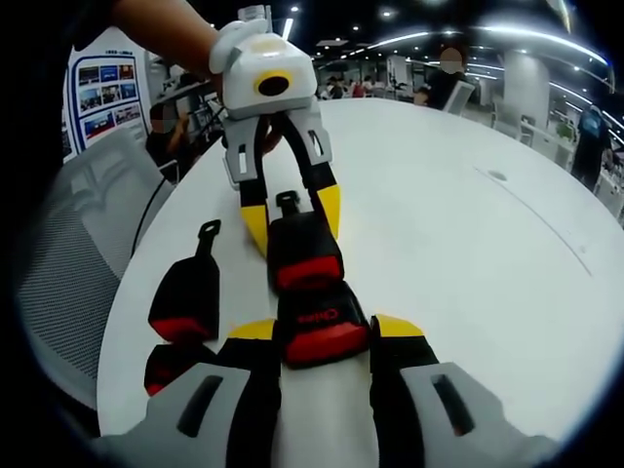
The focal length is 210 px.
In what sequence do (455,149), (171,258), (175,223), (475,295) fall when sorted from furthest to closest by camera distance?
(455,149) → (175,223) → (171,258) → (475,295)

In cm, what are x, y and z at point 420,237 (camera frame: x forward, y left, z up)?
(17.2, -9.3, -0.7)

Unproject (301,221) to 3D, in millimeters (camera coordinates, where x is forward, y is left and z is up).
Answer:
(165, 14, 7)

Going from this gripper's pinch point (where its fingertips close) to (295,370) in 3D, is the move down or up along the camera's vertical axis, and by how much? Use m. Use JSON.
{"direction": "down", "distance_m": 0.020}

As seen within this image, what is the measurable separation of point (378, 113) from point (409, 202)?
0.72 m

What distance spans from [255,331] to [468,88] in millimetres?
1698

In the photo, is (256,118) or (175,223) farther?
(175,223)

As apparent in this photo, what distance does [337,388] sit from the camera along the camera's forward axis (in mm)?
88

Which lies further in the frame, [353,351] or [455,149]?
[455,149]

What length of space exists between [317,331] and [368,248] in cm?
9.2

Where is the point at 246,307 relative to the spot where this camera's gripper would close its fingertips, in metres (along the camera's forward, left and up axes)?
(0.011, 0.057, 0.005)

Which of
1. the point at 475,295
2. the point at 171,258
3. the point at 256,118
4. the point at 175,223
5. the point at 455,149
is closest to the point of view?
the point at 475,295

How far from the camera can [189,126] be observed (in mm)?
1835

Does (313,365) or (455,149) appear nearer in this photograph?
(313,365)

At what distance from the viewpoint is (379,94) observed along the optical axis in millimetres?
4098

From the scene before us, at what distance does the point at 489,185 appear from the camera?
0.24 m

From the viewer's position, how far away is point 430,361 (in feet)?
0.19

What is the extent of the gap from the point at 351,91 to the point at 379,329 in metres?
5.38

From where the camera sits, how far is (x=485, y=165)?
0.30 meters

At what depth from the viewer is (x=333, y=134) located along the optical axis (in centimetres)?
49.7

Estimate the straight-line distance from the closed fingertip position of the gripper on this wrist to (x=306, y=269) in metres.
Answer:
0.04

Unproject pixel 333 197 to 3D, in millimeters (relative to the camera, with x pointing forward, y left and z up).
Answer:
(179, -13, 29)

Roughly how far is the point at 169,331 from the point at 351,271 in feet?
0.47

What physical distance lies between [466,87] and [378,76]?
479.5 cm

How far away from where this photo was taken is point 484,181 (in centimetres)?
24.5

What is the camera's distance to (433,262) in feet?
0.48

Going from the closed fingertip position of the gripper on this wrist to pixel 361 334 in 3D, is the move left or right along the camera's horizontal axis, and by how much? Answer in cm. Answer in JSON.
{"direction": "right", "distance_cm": 1.9}
